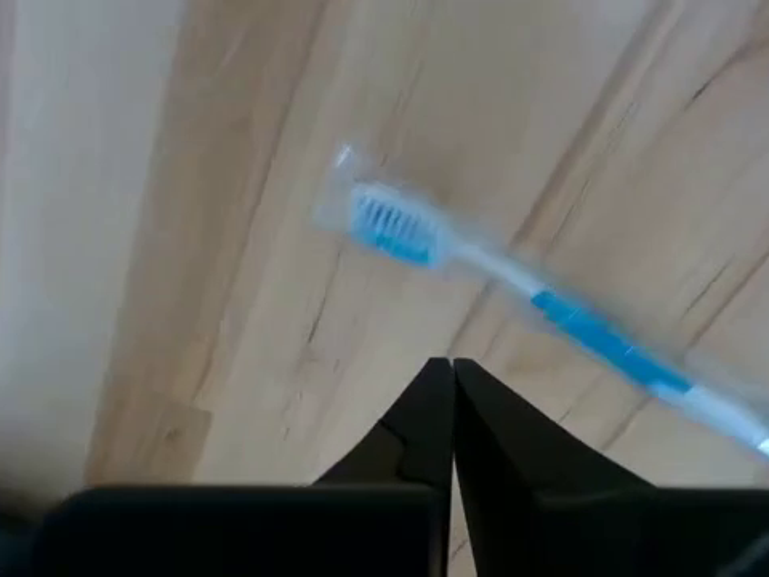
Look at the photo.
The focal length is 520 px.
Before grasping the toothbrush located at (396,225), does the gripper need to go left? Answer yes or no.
Yes
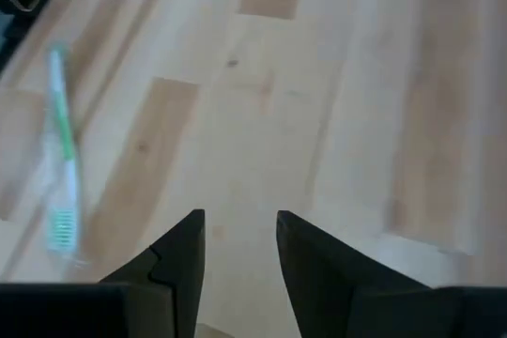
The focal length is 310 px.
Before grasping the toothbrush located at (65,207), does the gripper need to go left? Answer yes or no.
Yes
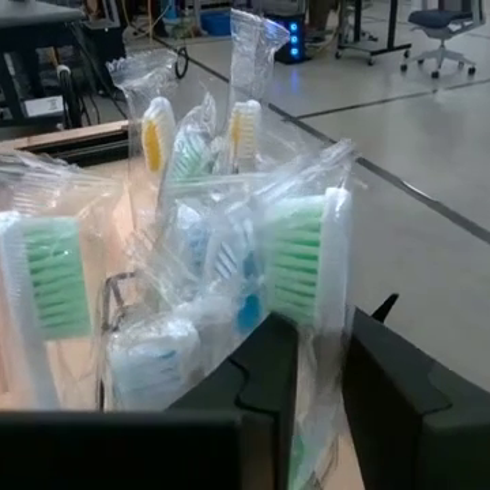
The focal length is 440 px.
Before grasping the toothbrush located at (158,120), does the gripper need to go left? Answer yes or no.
Yes
